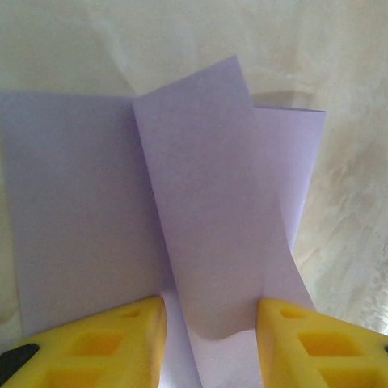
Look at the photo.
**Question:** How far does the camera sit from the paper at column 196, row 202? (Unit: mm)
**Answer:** 75

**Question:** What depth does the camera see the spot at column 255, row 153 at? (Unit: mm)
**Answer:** 76

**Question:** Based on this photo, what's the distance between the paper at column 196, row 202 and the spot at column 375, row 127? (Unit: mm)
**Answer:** 125

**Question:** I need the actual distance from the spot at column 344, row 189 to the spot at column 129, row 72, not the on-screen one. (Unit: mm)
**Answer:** 124

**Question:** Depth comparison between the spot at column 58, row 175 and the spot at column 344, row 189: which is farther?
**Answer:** spot at column 344, row 189

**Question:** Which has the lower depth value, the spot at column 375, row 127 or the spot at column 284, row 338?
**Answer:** spot at column 284, row 338

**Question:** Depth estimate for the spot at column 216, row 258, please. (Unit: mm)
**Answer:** 82

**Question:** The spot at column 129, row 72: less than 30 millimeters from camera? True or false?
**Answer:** false

